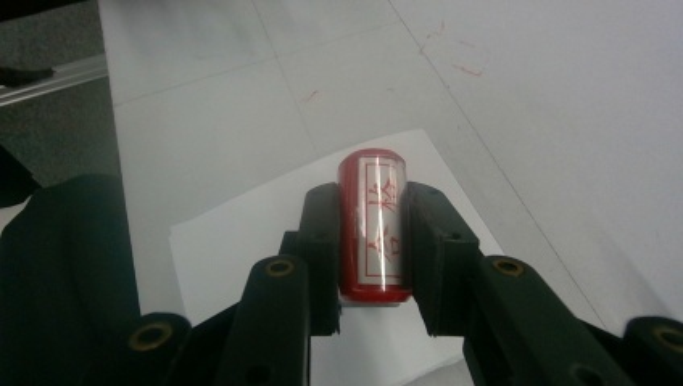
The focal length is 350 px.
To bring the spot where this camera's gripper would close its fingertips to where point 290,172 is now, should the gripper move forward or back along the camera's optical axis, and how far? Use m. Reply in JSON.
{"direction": "forward", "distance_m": 0.081}

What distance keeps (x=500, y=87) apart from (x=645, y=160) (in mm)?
89

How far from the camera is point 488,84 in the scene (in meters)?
0.219

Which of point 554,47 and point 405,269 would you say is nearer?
point 405,269

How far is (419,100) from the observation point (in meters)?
0.215

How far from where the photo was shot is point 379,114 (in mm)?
210

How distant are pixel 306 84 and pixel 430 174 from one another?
97 mm

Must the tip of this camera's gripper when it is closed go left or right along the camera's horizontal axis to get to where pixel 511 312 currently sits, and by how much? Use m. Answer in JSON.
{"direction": "right", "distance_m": 0.019}

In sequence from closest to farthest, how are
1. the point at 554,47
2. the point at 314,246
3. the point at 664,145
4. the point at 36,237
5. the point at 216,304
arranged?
the point at 314,246
the point at 216,304
the point at 664,145
the point at 554,47
the point at 36,237

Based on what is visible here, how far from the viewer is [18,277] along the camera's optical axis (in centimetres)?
23.9

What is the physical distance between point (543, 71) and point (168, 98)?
23.8 cm

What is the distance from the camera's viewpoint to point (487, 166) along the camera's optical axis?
0.638 ft

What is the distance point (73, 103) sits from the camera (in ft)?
3.066

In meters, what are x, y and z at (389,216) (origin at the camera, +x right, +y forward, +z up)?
(0.013, 0.092, -0.006)

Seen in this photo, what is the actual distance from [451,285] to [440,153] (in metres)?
0.134

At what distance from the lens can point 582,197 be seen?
186 millimetres

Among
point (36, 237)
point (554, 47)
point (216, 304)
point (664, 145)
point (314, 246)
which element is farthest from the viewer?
point (36, 237)

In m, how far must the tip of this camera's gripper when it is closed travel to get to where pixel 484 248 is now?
0.078

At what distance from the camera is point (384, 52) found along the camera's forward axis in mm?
231

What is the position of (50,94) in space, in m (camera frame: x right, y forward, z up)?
(-0.791, 0.947, 0.269)

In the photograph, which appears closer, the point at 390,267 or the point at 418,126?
the point at 390,267

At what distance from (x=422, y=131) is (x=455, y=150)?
0.022m

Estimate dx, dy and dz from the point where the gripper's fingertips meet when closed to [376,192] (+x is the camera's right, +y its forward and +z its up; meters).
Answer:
(0.001, -0.019, 0.007)

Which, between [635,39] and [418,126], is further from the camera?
[635,39]

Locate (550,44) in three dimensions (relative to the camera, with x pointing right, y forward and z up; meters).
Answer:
(0.141, 0.234, 0.100)

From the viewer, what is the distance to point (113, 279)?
0.242 metres

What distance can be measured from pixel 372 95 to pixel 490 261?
0.163 metres
